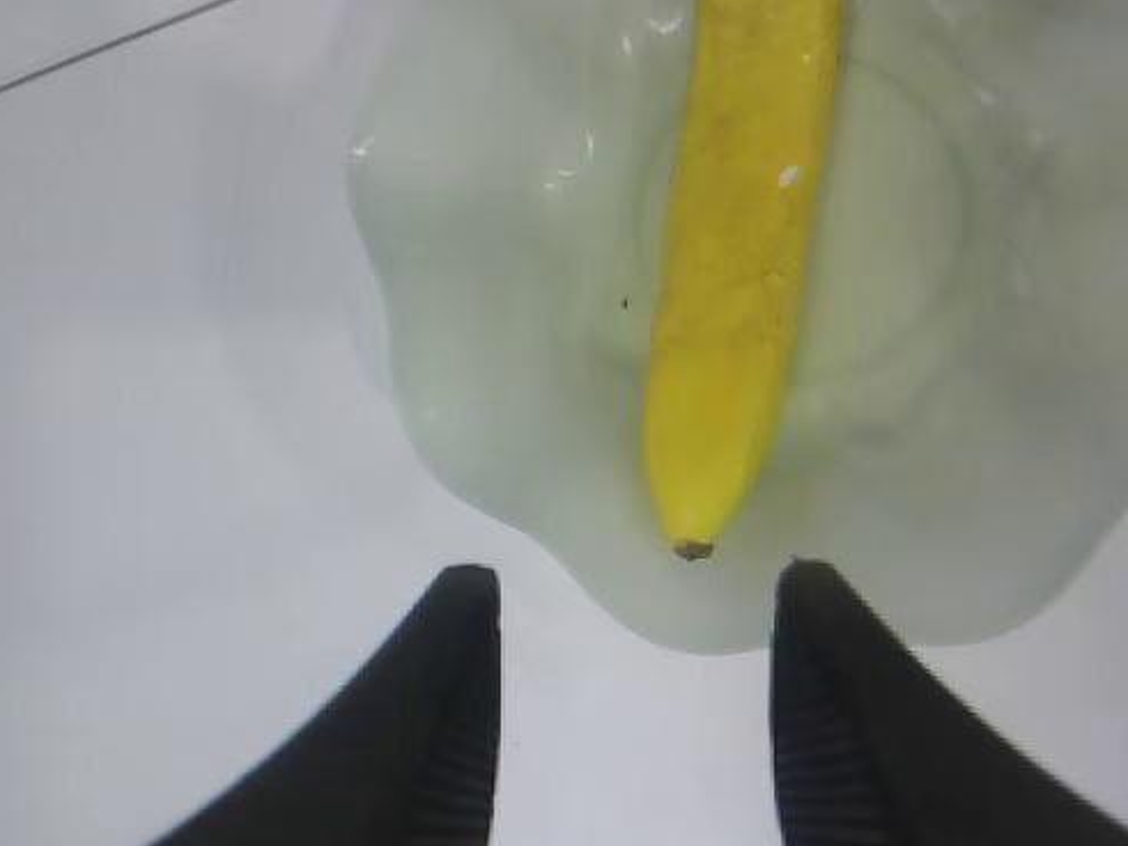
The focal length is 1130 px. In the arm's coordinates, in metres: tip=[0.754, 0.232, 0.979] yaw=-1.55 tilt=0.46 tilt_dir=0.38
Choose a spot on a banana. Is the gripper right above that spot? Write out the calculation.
Banana: at (740, 180)
Spot straight below the gripper: (736, 516)
Error right in the picture ≈ 0.001 m
Error up in the picture ≈ 0.083 m
Picture right, in the arm's axes = (cos(yaw), sin(yaw)) = (cos(-1.55), sin(-1.55)) = (0.021, -1.000)
Picture up, in the arm's axes = (-sin(yaw), cos(yaw)) = (1.000, 0.021)
Move = error right * picture right + error up * picture up = 0.001 * (0.021, -1.000) + 0.083 * (1.000, 0.021) = (0.083, 0.001) m
Goal = tip + move = (0.754, 0.232) + (0.083, 0.001) = (0.837, 0.233) m
Distance to move = sqrt(0.083^2 + 0.001^2) = 0.083 m
Lined up (within 0.02 m)? 0.083 >= 0.02, so no
